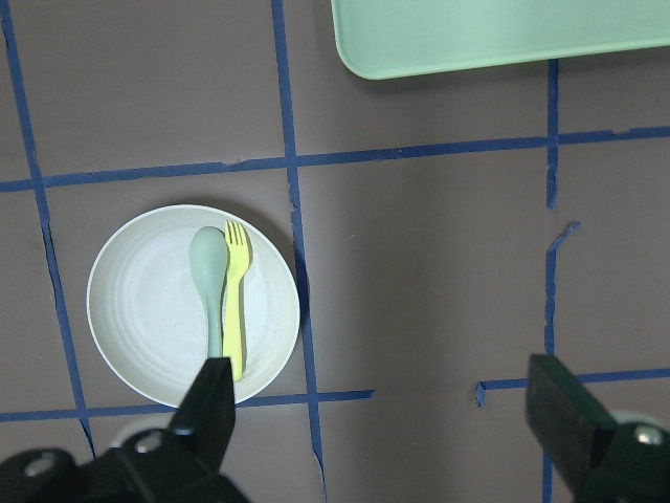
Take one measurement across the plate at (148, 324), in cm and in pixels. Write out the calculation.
Physical span ~ 19.9 cm
Opposite edges: (87, 311), (298, 297)
Span in pixels = sqrt((298 - 87)**2 + (311 - 297)**2) = 211 px
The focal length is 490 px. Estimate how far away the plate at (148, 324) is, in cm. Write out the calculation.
Distance = focal length * physical span / span in pixels = 490 * 19.9 / 211 = 46.2 cm
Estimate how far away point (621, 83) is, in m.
0.434
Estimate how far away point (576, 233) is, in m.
0.463
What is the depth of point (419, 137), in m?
0.446
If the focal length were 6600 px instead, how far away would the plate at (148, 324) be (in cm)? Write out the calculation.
Distance = focal length * physical span / span in pixels = 6600 * 19.9 / 211 = 622.5 cm
